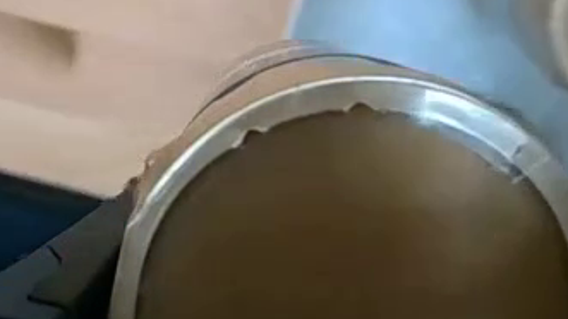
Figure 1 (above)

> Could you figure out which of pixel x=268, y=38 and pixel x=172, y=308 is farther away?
Pixel x=268, y=38.
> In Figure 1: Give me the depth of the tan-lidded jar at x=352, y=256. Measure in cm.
Around 7.0 cm.
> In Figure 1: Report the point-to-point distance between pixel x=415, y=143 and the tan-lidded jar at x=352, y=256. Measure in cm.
Around 1.6 cm.
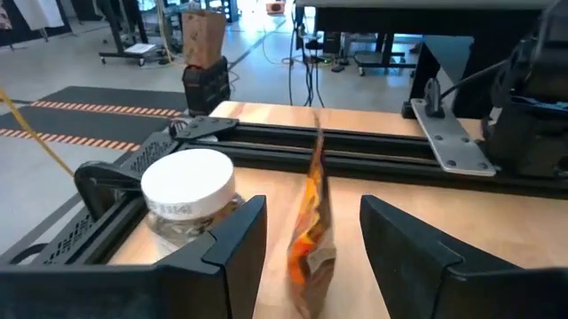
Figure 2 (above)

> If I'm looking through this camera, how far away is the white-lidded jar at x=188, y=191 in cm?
Around 13.5 cm.
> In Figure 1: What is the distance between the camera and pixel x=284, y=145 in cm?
Around 6.9 cm.
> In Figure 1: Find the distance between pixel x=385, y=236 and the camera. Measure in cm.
Around 7.0 cm.
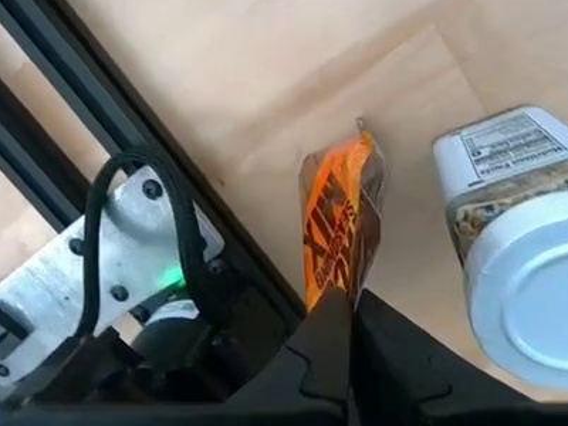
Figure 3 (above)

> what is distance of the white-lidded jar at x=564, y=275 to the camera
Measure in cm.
Around 9.3 cm.
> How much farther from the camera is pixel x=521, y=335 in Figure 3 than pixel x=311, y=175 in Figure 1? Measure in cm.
2.9 cm.
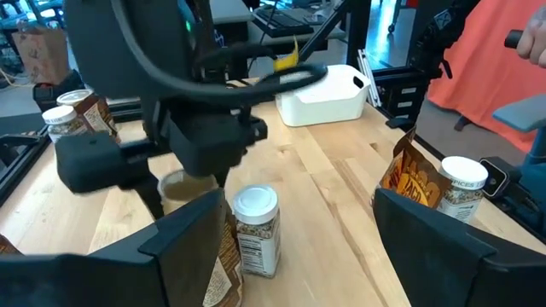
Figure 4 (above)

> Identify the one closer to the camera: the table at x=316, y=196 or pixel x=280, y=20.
The table at x=316, y=196.
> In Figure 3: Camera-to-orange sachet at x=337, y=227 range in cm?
Around 11.7 cm.
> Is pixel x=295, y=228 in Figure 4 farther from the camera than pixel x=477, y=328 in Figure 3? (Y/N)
Y.
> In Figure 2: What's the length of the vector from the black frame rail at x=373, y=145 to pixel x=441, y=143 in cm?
Around 7.4 cm.
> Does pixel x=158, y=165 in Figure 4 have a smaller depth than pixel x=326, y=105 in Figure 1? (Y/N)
N.
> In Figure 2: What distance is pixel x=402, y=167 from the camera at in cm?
Around 29.7 cm.
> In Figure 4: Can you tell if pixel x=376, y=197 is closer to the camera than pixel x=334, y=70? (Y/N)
Y.
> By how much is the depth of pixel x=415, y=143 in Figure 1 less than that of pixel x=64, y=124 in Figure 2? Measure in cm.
221.2 cm.
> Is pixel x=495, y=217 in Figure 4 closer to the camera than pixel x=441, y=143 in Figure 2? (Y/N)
N.
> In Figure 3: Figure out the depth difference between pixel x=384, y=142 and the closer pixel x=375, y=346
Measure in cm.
Around 12.3 cm.
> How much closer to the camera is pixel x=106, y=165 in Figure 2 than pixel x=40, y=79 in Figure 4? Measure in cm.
185.7 cm.
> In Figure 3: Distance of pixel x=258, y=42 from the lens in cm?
Around 19.1 cm.
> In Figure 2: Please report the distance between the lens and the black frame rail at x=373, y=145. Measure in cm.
Around 33.9 cm.
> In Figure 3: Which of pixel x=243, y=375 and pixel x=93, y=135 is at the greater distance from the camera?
Pixel x=93, y=135.
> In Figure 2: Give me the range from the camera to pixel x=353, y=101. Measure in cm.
Around 262.6 cm.
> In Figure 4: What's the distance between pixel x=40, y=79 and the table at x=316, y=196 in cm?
Around 262.3 cm.
